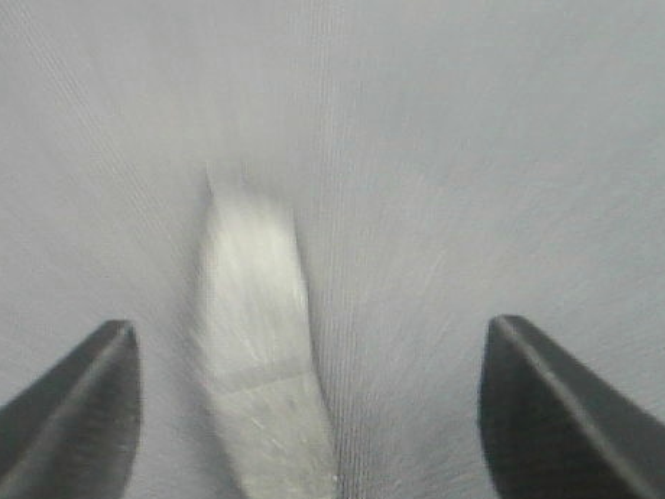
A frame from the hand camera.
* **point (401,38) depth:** 277 mm.
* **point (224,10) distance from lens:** 264 mm.
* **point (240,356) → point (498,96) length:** 142 mm.
